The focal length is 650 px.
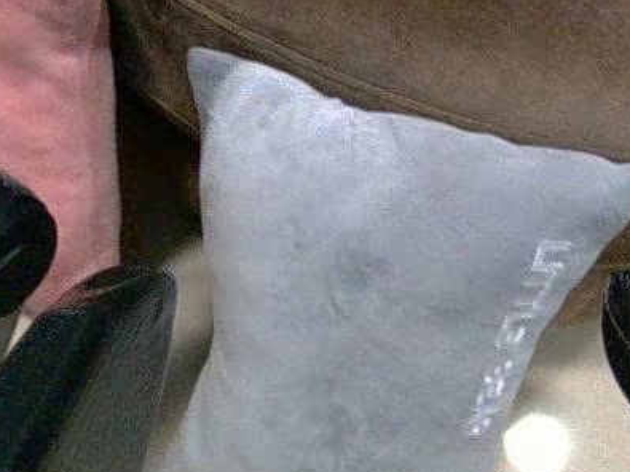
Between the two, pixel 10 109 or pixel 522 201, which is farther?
pixel 10 109

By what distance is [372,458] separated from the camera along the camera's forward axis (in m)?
0.420

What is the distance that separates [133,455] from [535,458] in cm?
61.3

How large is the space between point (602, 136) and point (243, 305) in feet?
0.787

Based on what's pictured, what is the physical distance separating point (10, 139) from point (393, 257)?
303 millimetres

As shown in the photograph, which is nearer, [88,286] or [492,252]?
[88,286]

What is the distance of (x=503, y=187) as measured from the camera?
1.130 feet

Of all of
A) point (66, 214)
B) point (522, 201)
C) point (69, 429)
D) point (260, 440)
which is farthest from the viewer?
point (66, 214)

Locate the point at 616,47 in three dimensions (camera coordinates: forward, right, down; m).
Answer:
(0.379, 0.181, -0.113)

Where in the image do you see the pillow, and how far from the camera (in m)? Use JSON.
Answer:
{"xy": [375, 335], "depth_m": 0.372}

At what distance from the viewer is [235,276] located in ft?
1.300

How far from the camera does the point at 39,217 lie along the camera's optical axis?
15.86 inches

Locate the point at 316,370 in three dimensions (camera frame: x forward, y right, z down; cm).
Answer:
(39.4, 0.1, 8.2)

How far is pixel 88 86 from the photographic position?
0.489m

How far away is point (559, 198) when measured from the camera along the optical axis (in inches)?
13.58

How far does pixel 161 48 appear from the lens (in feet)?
1.526

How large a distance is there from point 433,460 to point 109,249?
0.348 metres

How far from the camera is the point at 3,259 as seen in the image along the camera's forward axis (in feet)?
1.245
